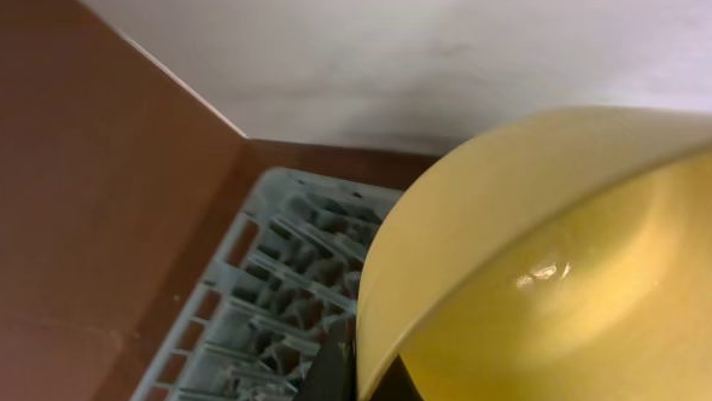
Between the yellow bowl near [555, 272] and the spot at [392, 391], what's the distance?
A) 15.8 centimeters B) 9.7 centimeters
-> B
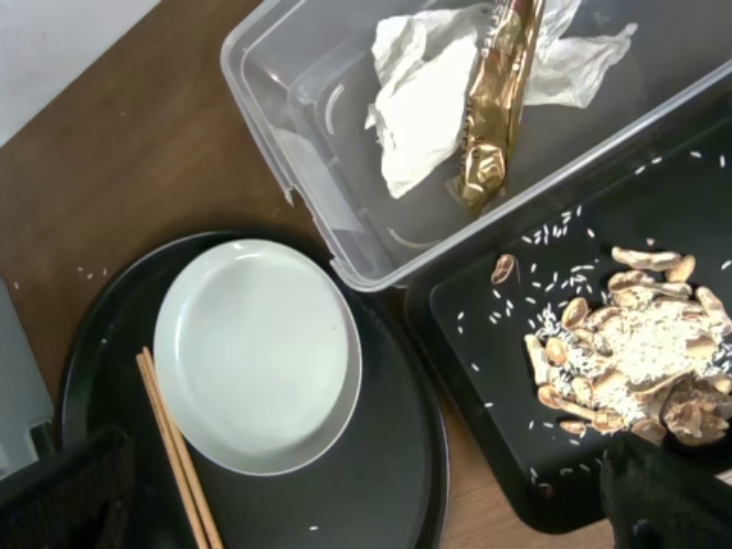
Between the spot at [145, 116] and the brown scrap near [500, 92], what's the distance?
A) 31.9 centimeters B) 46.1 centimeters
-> A
